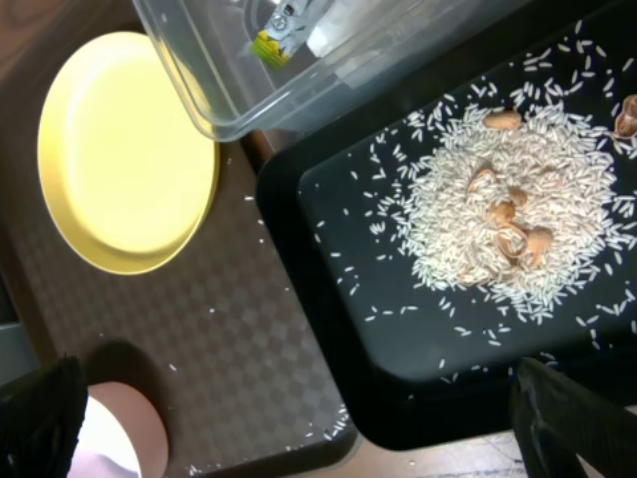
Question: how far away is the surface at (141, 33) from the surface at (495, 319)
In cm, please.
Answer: About 30.8 centimetres.

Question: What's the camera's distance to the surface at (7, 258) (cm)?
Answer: 41.0 centimetres or so.

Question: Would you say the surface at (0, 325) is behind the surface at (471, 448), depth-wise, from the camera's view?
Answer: Yep.

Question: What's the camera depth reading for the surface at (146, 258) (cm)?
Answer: 34.1 centimetres.

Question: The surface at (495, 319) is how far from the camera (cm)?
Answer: 25.5 centimetres, roughly.

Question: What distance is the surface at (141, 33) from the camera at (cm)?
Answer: Roughly 30.5 centimetres.

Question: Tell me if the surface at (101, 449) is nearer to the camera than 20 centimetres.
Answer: Nope.

